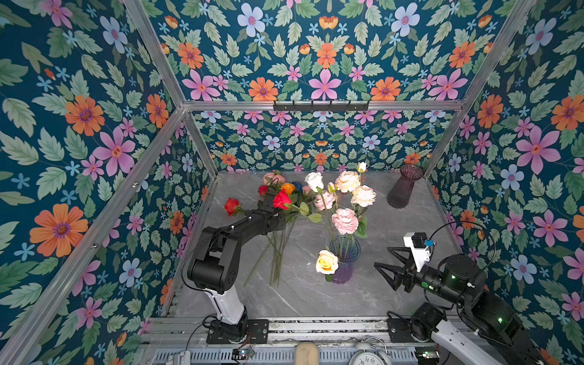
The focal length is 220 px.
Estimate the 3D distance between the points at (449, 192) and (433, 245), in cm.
68.7
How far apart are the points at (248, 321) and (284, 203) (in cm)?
45.2
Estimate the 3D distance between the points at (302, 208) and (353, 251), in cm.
23.2
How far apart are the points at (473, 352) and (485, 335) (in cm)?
18.8
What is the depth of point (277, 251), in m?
0.935
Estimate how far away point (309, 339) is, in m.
0.736
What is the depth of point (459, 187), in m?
1.010
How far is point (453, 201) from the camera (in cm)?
105.6
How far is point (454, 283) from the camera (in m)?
0.474
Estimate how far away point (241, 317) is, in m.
0.653
